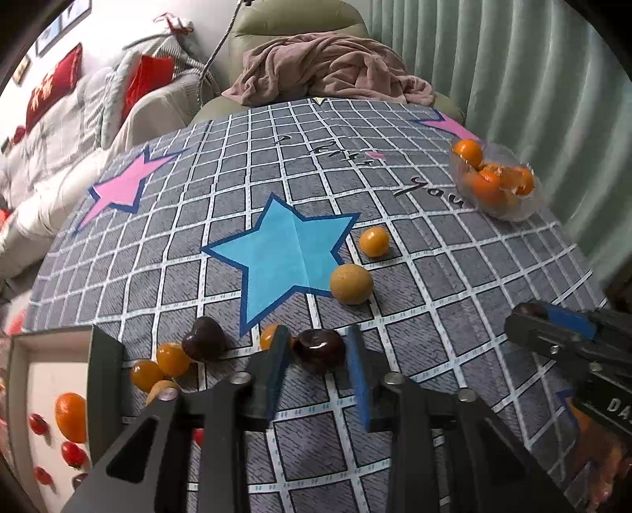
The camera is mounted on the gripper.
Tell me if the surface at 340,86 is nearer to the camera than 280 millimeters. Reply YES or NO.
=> NO
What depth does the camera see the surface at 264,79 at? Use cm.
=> Around 58.8 centimeters.
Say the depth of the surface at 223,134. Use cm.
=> The camera is 33.9 centimeters from the surface at 223,134.
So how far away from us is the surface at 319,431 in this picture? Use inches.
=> Estimated at 4.4 inches.
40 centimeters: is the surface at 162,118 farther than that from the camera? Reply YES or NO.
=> YES
